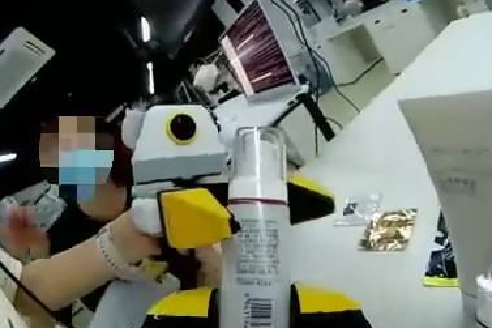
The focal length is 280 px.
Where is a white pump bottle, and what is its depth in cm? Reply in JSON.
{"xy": [257, 295], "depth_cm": 9.9}
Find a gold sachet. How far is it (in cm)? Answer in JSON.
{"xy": [390, 231], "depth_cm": 29.0}
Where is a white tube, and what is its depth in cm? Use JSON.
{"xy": [461, 178], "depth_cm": 10.7}
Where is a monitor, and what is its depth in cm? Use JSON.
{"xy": [260, 47], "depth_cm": 64.3}
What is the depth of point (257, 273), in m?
0.10
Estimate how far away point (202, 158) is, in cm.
22.2
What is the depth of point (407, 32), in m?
2.12
